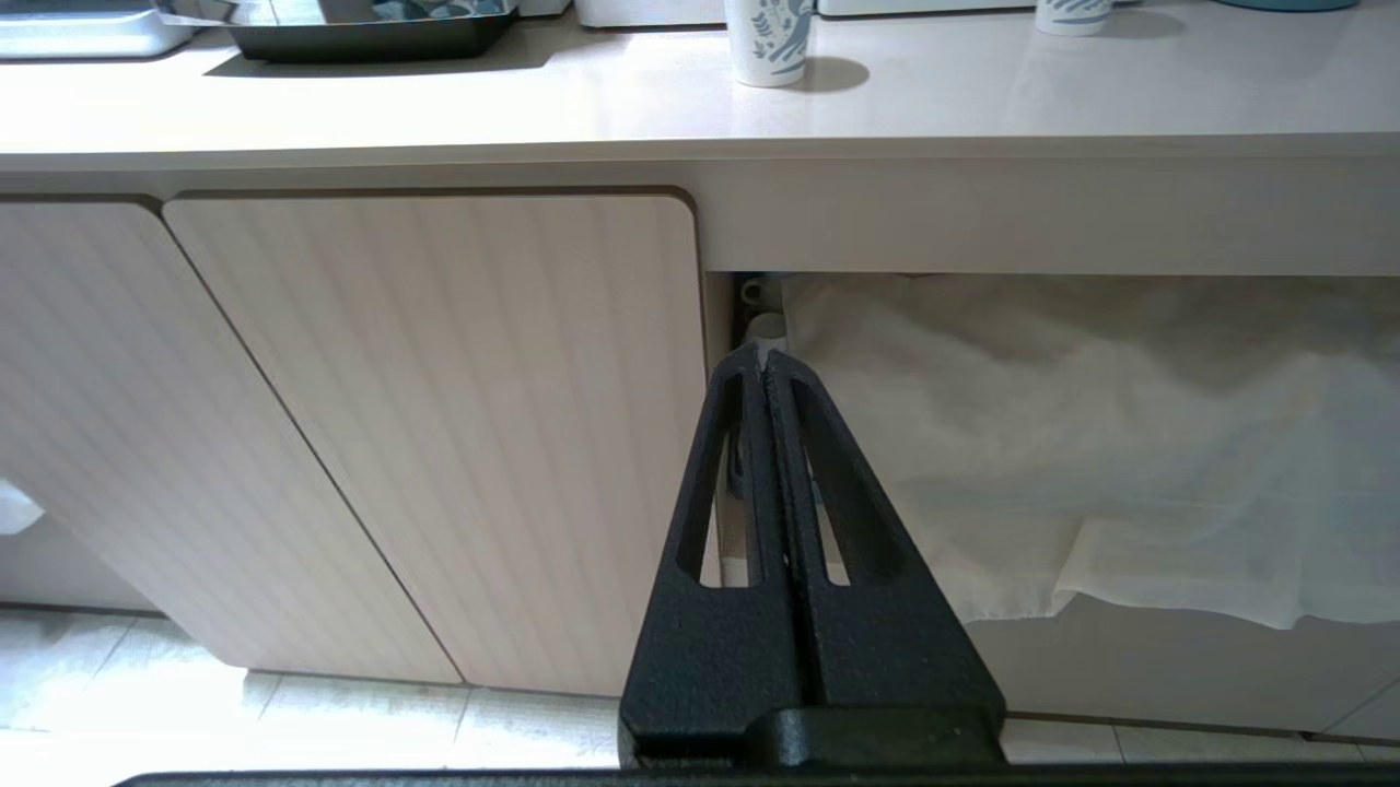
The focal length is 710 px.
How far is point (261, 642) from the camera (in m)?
1.06
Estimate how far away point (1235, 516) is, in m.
0.74
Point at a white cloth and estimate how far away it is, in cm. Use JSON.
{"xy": [1124, 430], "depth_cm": 73.3}
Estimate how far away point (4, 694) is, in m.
1.19
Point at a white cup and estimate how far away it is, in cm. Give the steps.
Position in the image: (766, 56)
Opposite edges: (730, 43), (806, 43)
Size in the image = 806 − 730 = 76 px
Real size ≈ 5.4 cm
Distance from the camera = focal length × real size / size in the image = 710 × 5.4 / 76 = 50.4 cm
